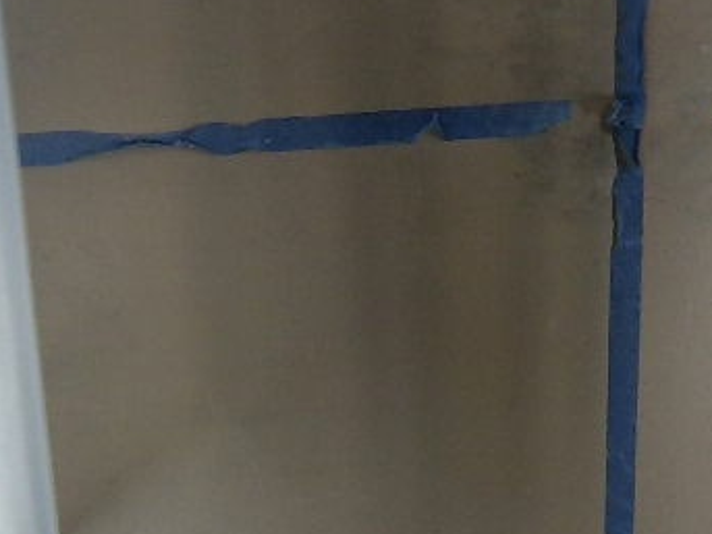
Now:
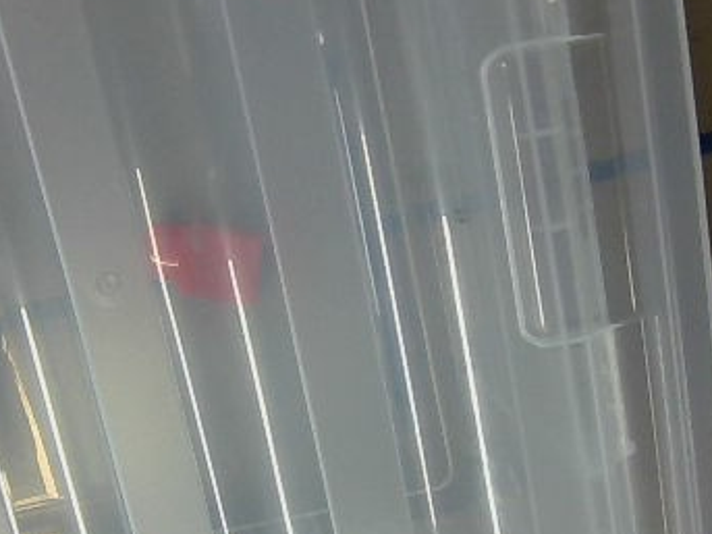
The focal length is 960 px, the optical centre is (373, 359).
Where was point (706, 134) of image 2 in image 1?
[387, 114]
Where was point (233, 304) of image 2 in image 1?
out of view
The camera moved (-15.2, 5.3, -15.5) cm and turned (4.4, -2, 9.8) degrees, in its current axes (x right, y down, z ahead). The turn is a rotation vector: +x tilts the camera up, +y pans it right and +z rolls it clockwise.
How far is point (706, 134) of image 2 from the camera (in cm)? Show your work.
Same point in image 1: (387, 114)
Lens distortion: small
With the camera's turn undone = (387, 114) rotated by (-4.4, 2, -9.8) degrees = (385, 189)
Parallax in x = 385 − 706 = -321 px
Pixels from centre = 385 − 373 = 12 px
Depth = (focal length × move right − pixels from centre × move ahead) ÷ parallax = (960 × (-15.2) − 12 × (-15.5)) ÷ (-321) = (-14592 − (-186)) ÷ (-321) = -14406 ÷ (-321) = 44.9 cm
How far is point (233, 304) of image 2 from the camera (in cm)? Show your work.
Same point in image 1: out of view, so can't triangulate
Depth ≈ 37.4 cm
